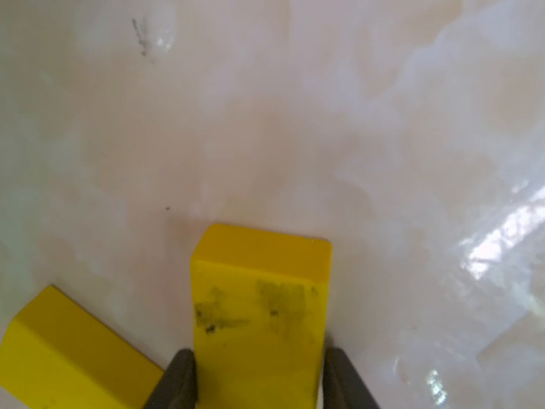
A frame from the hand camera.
Q: Homework: given the wrist camera view, must the robot's hand move up or down to point directly at the tilted yellow block at pixel <261, 268>? Format: JSON
A: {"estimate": "up"}
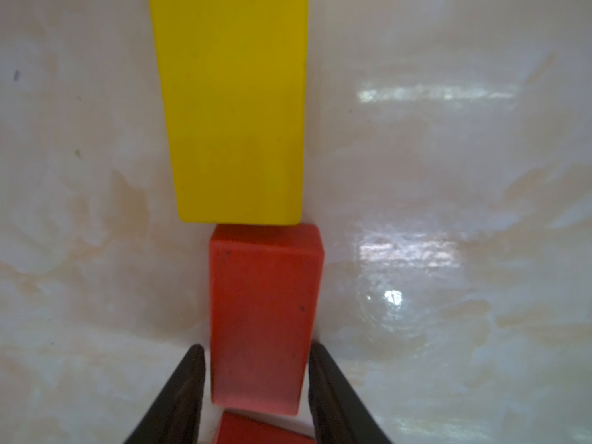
Q: Homework: given the wrist camera view, must the robot's hand move up or down to point directly at the yellow block at pixel <237, 95>? Format: JSON
A: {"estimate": "up"}
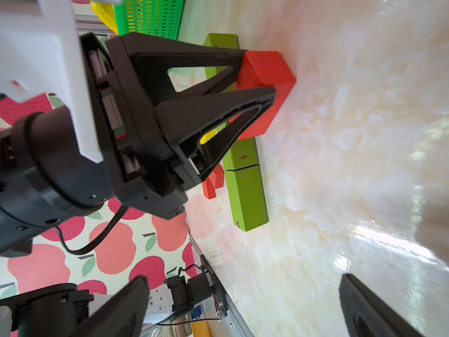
Q: Homework: given the wrist camera view, must the robot's hand move up or down to point directly at the red building block at pixel <267, 73>? Format: JSON
A: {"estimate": "up"}
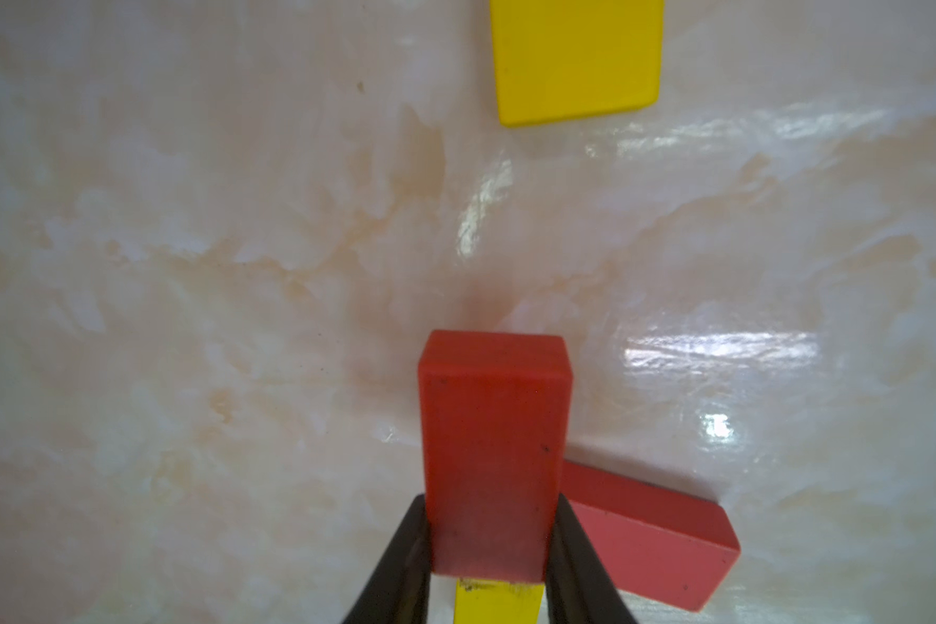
Q: Homework: given the wrist camera view, must the robot's hand move up or down to point directly at the held red brick at pixel <493, 432>? Format: JSON
A: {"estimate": "up"}
